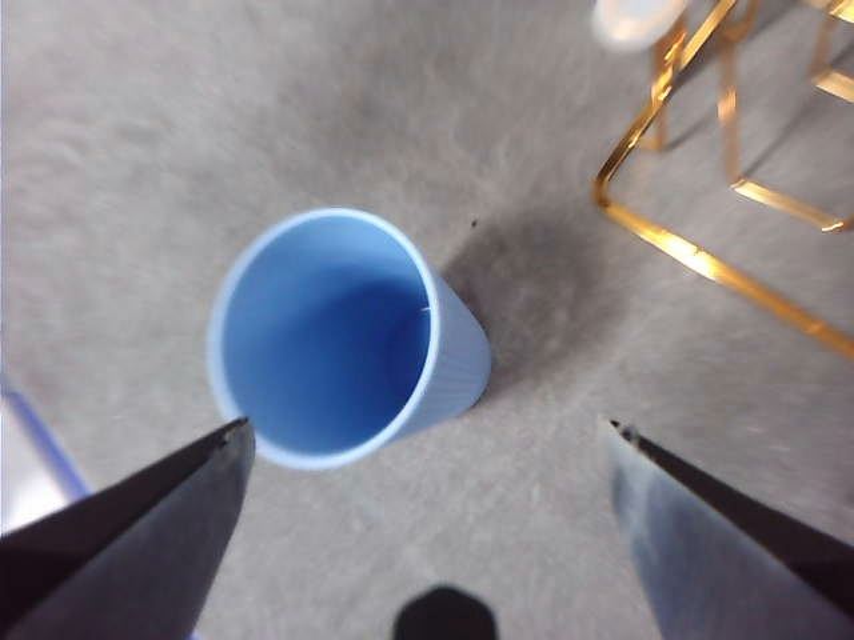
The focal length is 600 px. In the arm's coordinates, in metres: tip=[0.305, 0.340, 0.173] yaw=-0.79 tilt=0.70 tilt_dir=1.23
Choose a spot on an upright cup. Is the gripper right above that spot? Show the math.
Upright cup: at (340, 340)
Spot straight below the gripper: (555, 466)
Gap right in the image ≈ -0.087 m
Gap up in the image ≈ 0.053 m
Image right, in the arm's axes = (cos(yaw), sin(yaw)) = (cos(-0.79), sin(-0.79)) = (0.704, -0.710)
Image up, in the arm's axes = (-sin(yaw), cos(yaw)) = (0.710, 0.704)
Move = gap right × image right + gap up × image up = -0.087 × (0.704, -0.710) + 0.053 × (0.710, 0.704) = (-0.024, 0.099) m
Goal = tip + move = (0.305, 0.340) + (-0.024, 0.099) = (0.281, 0.439) m
Length of the move = √((-0.024)² + 0.099²) = 0.102 m
Lined up (within 0.02 m)? 0.102 ≥ 0.02, so no
